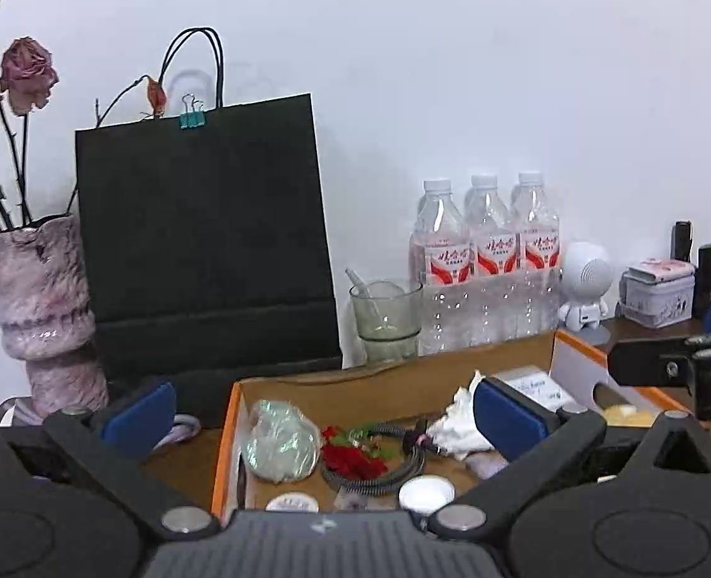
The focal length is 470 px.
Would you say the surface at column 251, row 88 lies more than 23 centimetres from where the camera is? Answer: yes
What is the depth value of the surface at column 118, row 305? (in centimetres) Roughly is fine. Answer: 42 centimetres
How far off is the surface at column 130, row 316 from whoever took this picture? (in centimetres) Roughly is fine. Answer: 43 centimetres
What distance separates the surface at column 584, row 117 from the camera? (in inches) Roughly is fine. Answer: 22 inches
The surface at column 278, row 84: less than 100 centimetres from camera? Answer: yes
